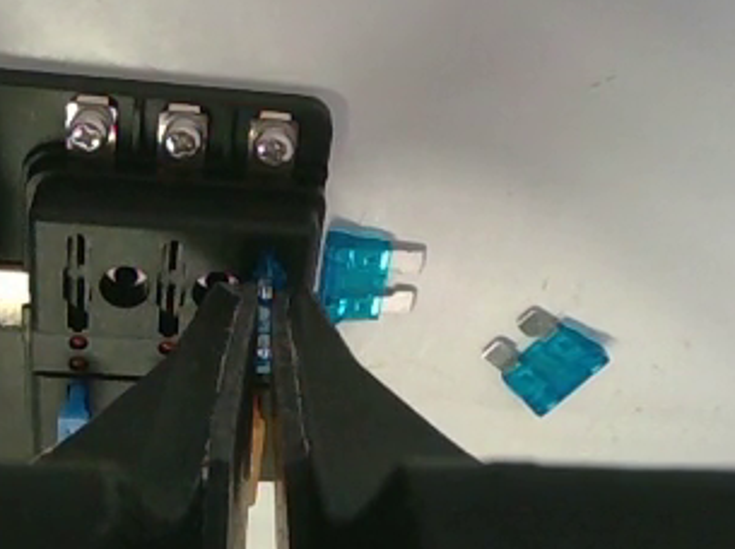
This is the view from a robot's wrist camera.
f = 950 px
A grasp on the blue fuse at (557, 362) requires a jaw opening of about 17 mm.
